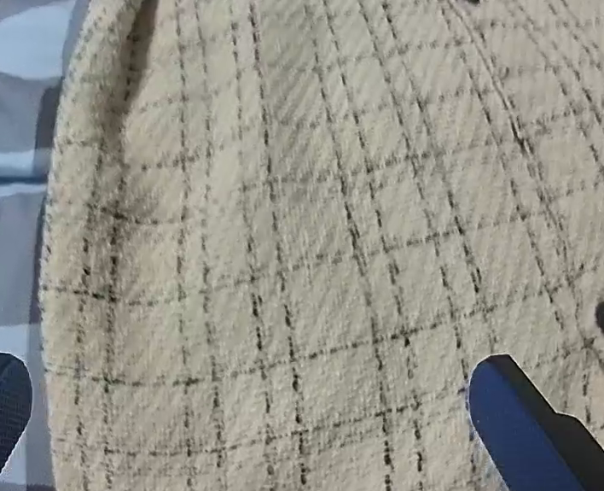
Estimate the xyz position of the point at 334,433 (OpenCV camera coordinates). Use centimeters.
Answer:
(1.3, 7.0, 18.8)

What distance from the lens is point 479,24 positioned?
0.253 meters

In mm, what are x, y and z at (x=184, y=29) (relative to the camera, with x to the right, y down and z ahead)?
(-64, -119, 267)

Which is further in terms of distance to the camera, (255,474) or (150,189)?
(150,189)

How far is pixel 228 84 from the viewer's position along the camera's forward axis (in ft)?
0.801

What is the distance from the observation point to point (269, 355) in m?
0.199

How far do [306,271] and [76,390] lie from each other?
10.4cm

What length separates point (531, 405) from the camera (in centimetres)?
8.9

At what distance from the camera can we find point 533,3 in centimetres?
26.0

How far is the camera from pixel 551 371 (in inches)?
7.33

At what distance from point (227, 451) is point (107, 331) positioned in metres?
0.068

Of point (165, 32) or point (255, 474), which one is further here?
point (165, 32)

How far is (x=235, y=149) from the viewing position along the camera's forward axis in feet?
0.747

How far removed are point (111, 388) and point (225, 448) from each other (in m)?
0.051

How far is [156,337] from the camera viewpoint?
20.5 cm

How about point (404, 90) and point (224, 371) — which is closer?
point (224, 371)

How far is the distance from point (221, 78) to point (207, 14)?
51mm

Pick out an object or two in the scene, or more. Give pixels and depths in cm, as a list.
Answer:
- cream checked shirt (415,122): 23.1 cm
